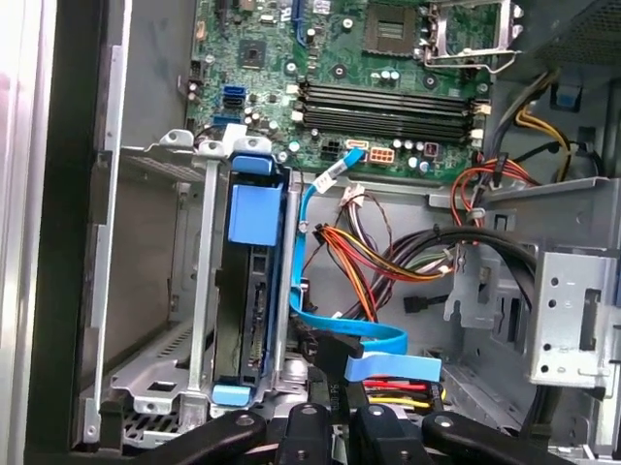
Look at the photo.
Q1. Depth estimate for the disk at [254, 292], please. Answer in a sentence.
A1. The camera is separated from the disk at [254, 292] by 18.0 centimetres.

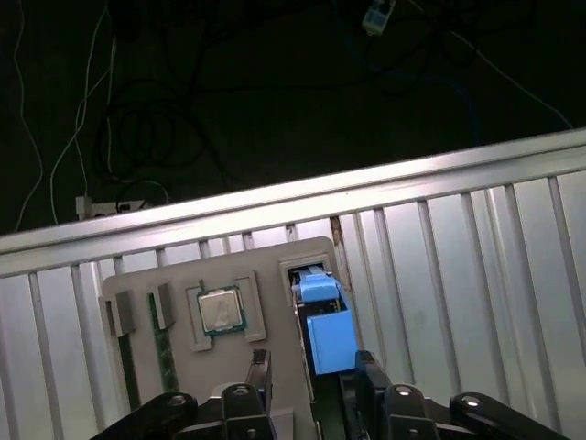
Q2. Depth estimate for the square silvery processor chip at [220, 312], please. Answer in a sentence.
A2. The camera is separated from the square silvery processor chip at [220, 312] by 30.1 centimetres.

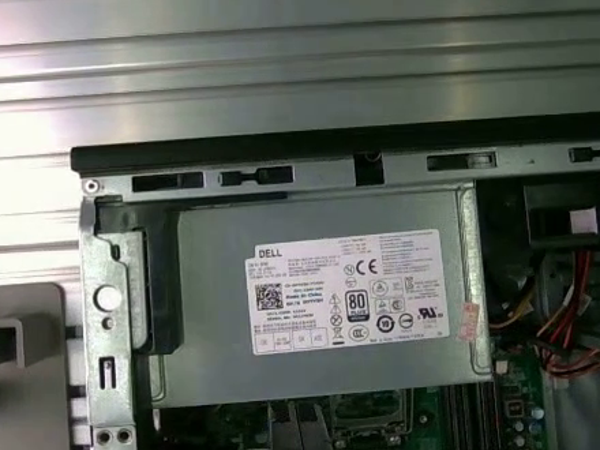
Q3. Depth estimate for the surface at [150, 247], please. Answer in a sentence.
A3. The camera is separated from the surface at [150, 247] by 19.7 centimetres.

